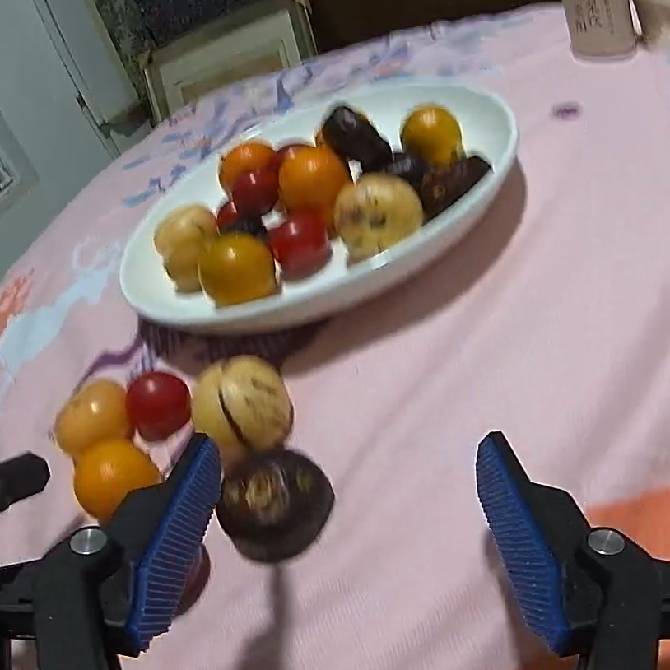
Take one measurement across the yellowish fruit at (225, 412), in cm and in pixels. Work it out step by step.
Real span ≈ 3.9 cm
Edge pixels: (193, 425), (286, 389)
Apparent span = √((286 - 193)² + (425 - 389)²) = 100 px
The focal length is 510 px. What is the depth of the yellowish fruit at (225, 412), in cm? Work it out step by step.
Distance from the camera = focal length · real span / apparent span = 510 · 3.9 / 100 = 19.9 cm
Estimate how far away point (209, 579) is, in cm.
15.7
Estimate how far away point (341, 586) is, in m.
0.141
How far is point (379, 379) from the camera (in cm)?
20.1
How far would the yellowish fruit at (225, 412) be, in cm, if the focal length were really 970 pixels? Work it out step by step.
Distance from the camera = focal length · real span / apparent span = 970 · 3.9 / 100 = 37.8 cm
